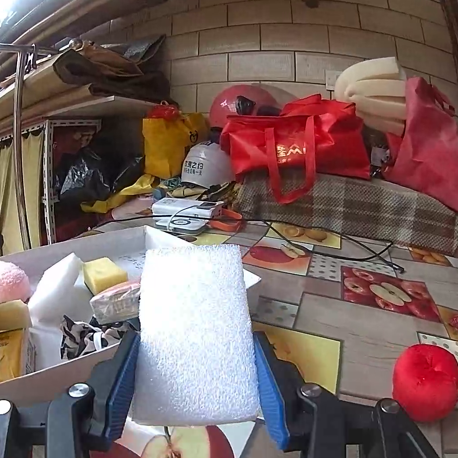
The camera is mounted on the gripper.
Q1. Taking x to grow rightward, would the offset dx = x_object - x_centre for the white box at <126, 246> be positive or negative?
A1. negative

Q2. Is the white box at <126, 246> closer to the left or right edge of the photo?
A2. left

